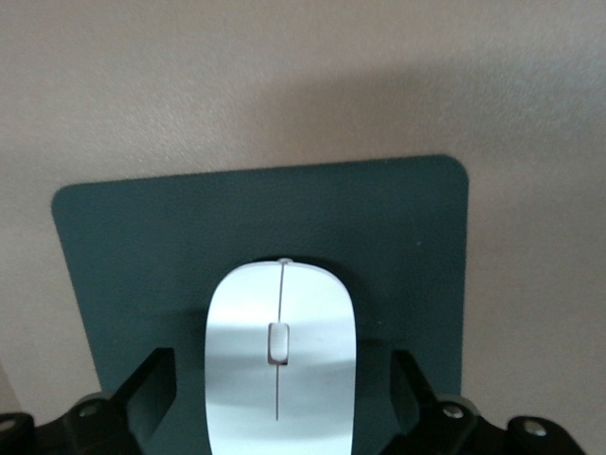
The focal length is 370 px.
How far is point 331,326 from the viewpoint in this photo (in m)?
0.13

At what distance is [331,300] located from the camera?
0.429 feet

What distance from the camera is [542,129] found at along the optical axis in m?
0.13

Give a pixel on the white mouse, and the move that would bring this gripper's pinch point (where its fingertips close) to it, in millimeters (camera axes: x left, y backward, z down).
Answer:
(280, 356), offset (-1, 31, -17)

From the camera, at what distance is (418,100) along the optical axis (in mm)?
128

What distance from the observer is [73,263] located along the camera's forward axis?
154mm

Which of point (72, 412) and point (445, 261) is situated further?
point (445, 261)

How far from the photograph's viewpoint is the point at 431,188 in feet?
0.44

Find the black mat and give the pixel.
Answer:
(123, 246)

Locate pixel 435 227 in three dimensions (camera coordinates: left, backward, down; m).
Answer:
(-0.049, -0.139, -0.001)

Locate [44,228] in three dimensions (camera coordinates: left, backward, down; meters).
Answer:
(0.109, -0.151, -0.001)

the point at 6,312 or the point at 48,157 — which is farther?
the point at 6,312

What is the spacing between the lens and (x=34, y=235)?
0.499 feet

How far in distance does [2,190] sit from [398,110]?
0.522 feet

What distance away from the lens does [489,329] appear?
149 millimetres

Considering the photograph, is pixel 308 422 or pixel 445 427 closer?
pixel 445 427

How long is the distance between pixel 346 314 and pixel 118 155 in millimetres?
105

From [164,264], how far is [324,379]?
3.09 inches
